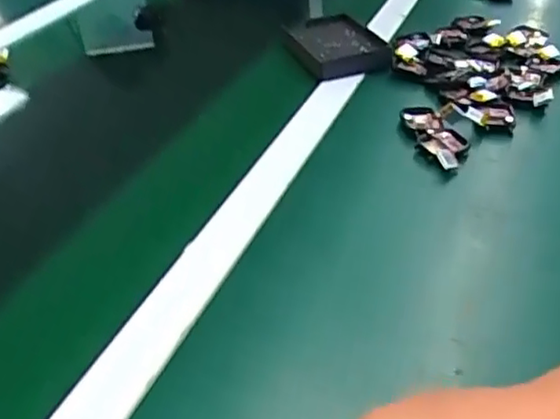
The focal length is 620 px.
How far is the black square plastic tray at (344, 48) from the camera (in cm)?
73.7
